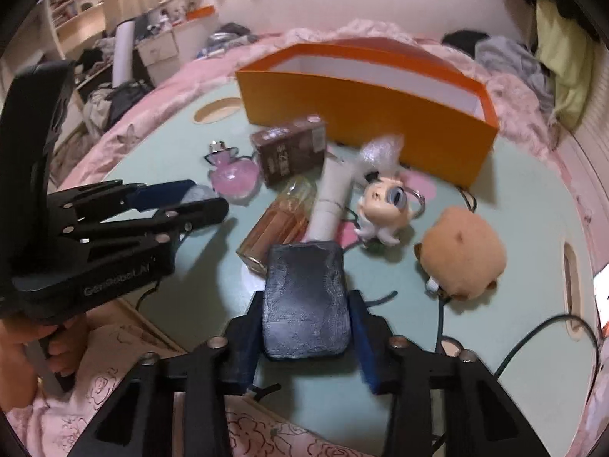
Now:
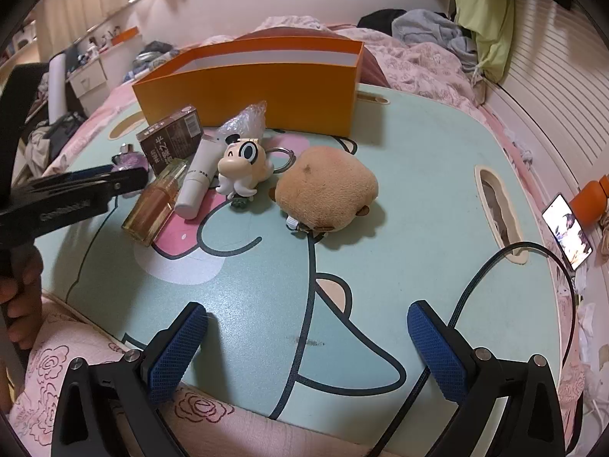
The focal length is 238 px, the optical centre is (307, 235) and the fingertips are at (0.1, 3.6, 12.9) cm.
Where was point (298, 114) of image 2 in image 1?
[428, 156]
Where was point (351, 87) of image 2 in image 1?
[487, 145]
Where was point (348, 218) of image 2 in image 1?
[482, 290]
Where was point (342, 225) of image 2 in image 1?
[475, 295]
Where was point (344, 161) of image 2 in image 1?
[488, 233]
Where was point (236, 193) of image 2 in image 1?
[376, 238]
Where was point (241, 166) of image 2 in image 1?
[392, 216]
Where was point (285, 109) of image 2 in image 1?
[412, 146]
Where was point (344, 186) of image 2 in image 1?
[487, 261]
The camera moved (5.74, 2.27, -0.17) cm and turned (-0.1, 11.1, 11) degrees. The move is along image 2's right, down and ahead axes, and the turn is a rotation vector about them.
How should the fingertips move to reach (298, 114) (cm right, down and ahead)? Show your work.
Match in image 1: (428, 156)
Lens distortion: too large to triangulate
Depth by eye ≈ 17.9 cm
Right of the camera ≈ -0.7 cm
Down from the camera ≈ -9.9 cm
Offset = (right, down, depth) - fingertips = (-0.7, -9.9, 17.9) - (0.1, 3.6, 12.9) = (-0.8, -13.5, 5.0) cm
Is that point where the fingertips would close? no
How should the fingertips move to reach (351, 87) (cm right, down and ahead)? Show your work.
Match in image 1: (487, 145)
Lens distortion: too large to triangulate
Depth by eye ≈ 14.8 cm
Right of the camera ≈ 3.2 cm
Down from the camera ≈ -10.8 cm
Offset = (right, down, depth) - fingertips = (3.2, -10.8, 14.8) - (0.1, 3.6, 12.9) = (3.1, -14.4, 1.9) cm
Is that point where the fingertips would close? no
